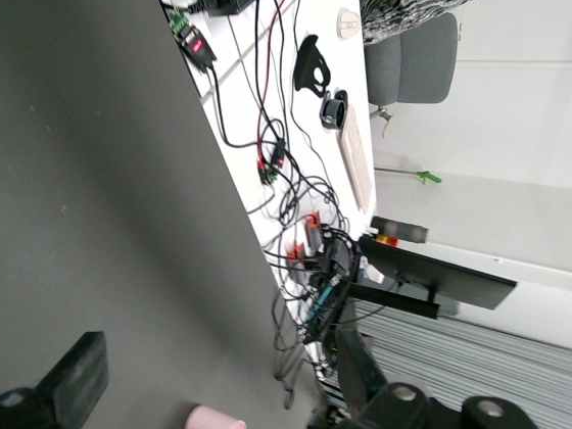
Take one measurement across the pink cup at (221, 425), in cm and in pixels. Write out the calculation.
Actual size ≈ 10.4 cm
Endpoints: (185, 425), (245, 425)
Size in the image = 245 - 185 = 60 px
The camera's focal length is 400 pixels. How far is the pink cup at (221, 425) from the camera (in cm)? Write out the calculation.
Distance = focal length · actual size / size in the image = 400 · 10.4 / 60 = 69.3 cm
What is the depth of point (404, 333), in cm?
248.5
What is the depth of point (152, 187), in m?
0.521
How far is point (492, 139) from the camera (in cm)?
225.6
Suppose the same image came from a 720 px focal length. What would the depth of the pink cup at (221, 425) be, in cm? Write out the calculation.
Distance = focal length · actual size / size in the image = 720 · 10.4 / 60 = 124.8 cm
